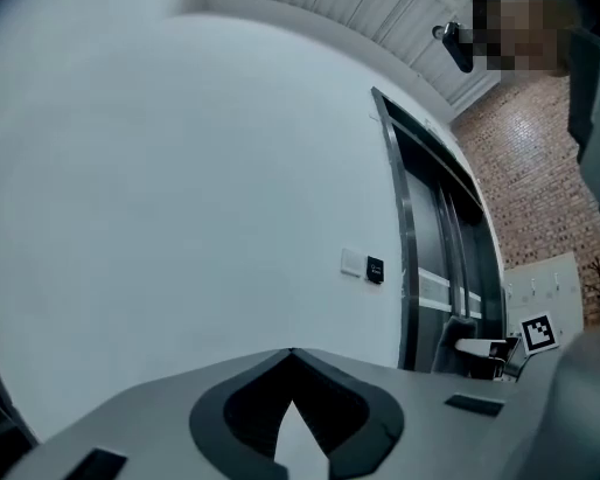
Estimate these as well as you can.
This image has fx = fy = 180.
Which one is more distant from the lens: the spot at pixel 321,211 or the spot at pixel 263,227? The spot at pixel 321,211
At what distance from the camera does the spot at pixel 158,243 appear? Around 28.2 centimetres
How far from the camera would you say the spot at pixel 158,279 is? Around 26.5 centimetres
